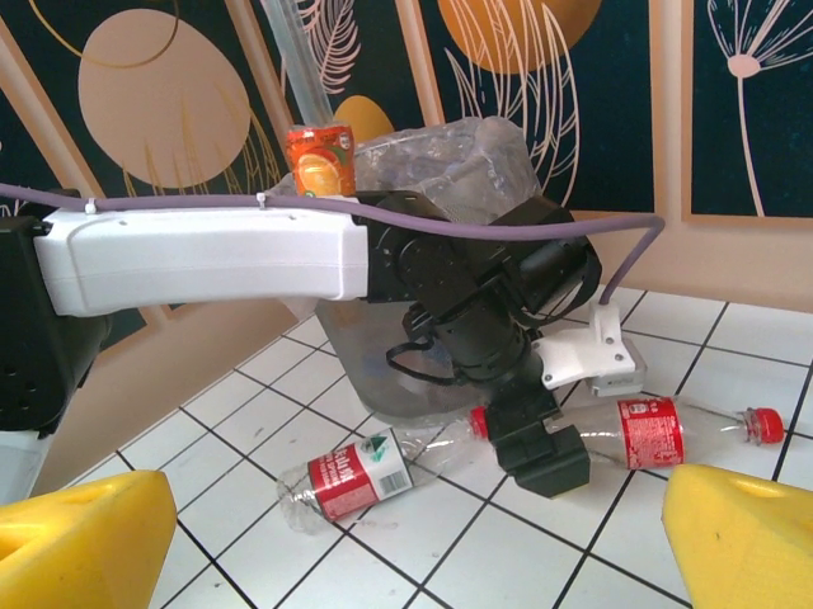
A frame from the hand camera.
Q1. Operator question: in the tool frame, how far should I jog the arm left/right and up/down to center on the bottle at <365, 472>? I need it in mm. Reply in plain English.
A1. To center the bottle at <365, 472> on the tool axis, the gripper moves 42 millimeters left and 277 millimeters down.

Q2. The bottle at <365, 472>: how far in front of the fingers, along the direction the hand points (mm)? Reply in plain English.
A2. Only counting the approach direction, the bottle at <365, 472> is forward of the fingertip plane by 288 millimeters.

